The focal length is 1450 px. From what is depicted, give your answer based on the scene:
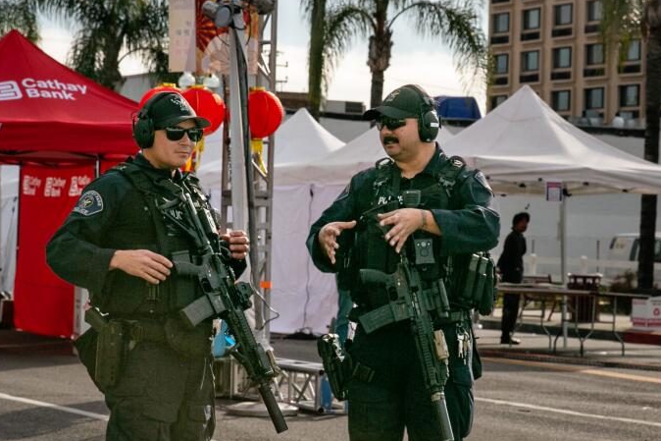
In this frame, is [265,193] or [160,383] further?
[265,193]

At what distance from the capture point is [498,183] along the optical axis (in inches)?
829

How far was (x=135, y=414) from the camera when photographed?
548 centimetres

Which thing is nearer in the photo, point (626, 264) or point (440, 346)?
point (440, 346)

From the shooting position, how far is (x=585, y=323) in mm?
23655

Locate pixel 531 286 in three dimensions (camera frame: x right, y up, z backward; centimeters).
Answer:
(303, -99, -2179)

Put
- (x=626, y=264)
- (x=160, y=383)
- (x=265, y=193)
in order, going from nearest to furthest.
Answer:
(x=160, y=383)
(x=265, y=193)
(x=626, y=264)

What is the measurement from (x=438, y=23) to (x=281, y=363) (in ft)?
67.9

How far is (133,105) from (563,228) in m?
7.55

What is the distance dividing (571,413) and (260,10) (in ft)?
14.8

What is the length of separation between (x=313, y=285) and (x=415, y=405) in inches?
624

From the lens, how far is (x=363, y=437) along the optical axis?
6023mm

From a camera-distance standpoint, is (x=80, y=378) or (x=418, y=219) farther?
(x=80, y=378)

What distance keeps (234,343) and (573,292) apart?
1451 centimetres

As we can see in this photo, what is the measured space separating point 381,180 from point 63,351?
13.3m

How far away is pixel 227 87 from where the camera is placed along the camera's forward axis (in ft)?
41.0

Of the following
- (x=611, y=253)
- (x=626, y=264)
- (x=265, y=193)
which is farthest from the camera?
(x=611, y=253)

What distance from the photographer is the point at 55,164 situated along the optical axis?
20.2m

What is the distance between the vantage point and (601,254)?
145 ft

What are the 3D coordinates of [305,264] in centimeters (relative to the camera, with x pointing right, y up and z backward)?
(-37, -66, -2194)

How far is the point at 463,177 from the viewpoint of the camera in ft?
20.2

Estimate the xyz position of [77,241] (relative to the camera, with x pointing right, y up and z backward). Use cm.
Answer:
(-95, -8, -553)

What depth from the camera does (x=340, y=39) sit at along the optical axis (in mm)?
32925
